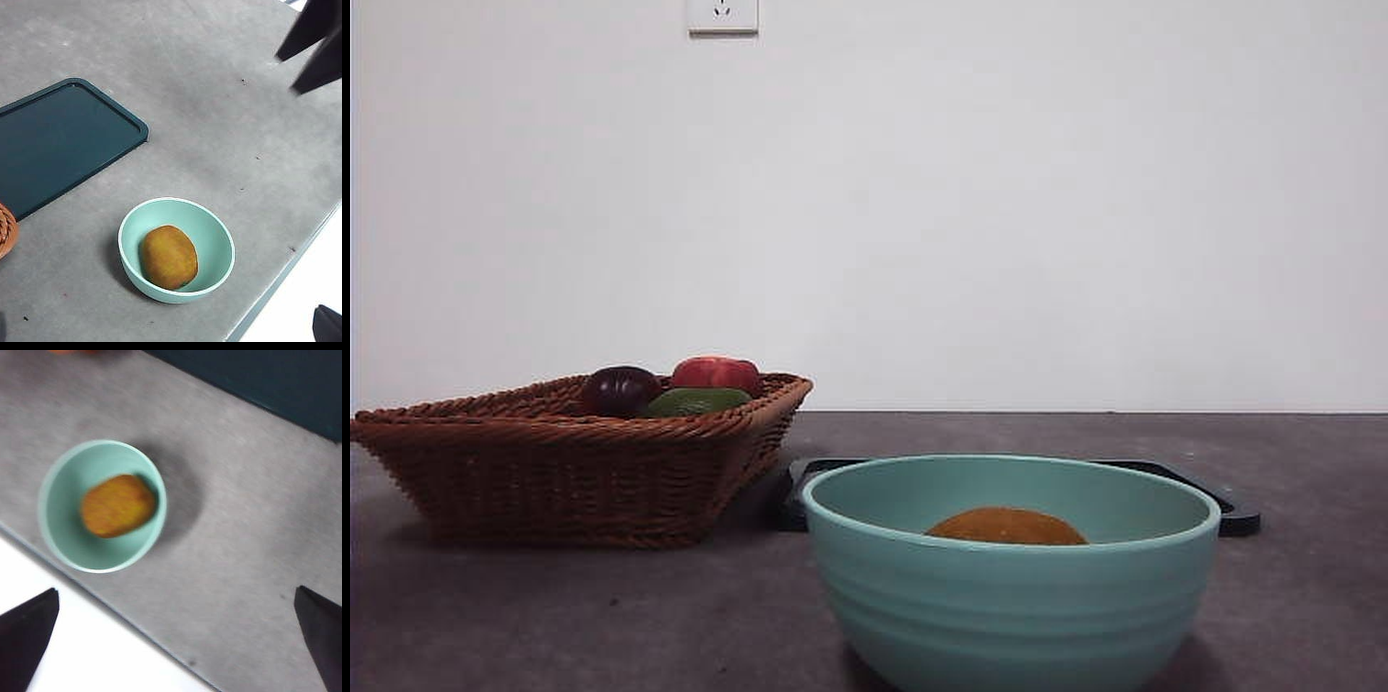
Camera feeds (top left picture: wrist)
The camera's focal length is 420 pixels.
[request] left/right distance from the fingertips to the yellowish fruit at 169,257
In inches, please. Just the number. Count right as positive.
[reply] 0.3
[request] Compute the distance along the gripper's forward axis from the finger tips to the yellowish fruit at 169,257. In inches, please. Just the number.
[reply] 10.9
